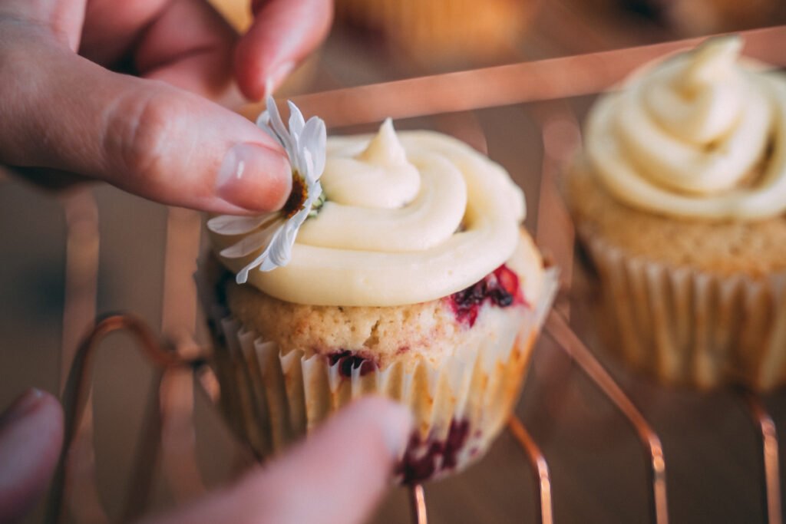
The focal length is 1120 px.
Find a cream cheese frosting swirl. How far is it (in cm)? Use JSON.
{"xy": [397, 224], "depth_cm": 22.0}
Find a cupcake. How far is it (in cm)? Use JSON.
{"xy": [381, 298], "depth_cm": 21.4}
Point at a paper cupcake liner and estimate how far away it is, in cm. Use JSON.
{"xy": [413, 383], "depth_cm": 22.5}
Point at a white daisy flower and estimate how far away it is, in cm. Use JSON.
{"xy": [298, 198], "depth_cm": 21.0}
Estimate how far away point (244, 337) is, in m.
0.227
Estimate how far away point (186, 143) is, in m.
0.188
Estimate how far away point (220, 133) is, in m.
0.190
